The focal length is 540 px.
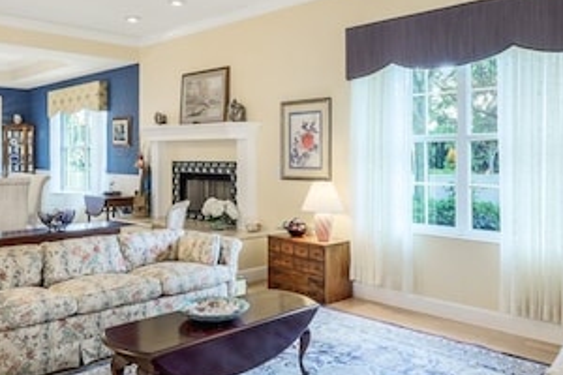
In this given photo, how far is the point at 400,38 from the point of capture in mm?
4359

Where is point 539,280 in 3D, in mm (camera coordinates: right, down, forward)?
(1755, 629, 3788)

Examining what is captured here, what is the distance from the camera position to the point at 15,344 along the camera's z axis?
9.90 feet

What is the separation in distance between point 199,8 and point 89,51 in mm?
1864

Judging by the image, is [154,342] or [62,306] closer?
[154,342]

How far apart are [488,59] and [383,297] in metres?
2.13

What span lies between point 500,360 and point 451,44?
7.39 feet

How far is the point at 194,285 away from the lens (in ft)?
12.5

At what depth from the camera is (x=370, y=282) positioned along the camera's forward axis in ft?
15.5

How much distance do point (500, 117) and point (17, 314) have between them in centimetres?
342

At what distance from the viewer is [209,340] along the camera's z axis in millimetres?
2573

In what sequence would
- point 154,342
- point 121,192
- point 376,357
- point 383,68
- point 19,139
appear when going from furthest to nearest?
point 19,139 → point 121,192 → point 383,68 → point 376,357 → point 154,342

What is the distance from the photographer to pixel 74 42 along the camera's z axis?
21.5ft

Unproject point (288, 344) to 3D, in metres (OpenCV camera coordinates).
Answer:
(0.03, 0.85, 3.00)

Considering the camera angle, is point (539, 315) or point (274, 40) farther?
point (274, 40)

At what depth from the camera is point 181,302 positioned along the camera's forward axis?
372 centimetres

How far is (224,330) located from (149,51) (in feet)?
17.3

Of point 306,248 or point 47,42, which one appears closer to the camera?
point 306,248

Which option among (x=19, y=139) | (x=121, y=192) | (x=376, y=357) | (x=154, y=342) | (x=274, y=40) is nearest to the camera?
(x=154, y=342)

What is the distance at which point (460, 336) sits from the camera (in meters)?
3.92

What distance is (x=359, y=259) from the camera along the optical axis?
478 centimetres

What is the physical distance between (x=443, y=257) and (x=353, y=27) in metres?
2.10

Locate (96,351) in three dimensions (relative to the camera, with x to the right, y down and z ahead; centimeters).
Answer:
(-116, 102, 337)
